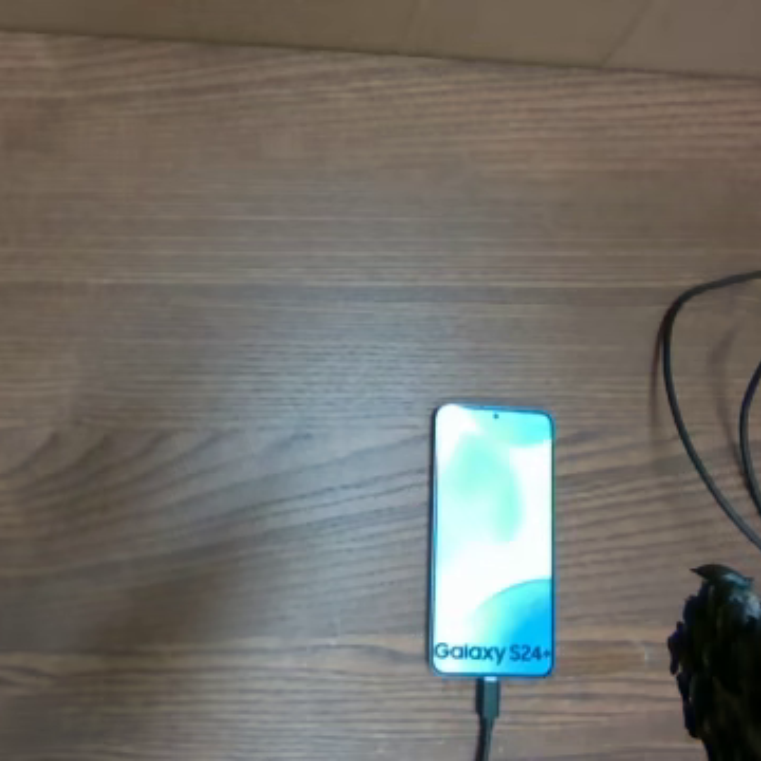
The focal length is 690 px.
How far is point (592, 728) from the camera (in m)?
0.41
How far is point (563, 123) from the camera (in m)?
0.47
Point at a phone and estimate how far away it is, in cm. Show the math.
Position in the image: (491, 531)
Edges: (492, 406), (492, 675)
Span in the image = 675 − 406 = 269 px
True span ≈ 15.8 cm
Depth = focal length × true span ÷ span in the image = 690 × 15.8 ÷ 269 = 40.5 cm
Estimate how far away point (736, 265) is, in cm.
47.0
